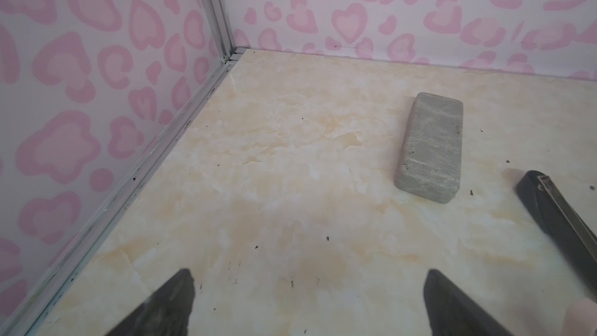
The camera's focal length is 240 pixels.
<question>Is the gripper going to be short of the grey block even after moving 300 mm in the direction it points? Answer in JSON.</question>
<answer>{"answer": false}</answer>
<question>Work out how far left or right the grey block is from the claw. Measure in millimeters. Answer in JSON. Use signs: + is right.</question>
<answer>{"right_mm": 164}</answer>
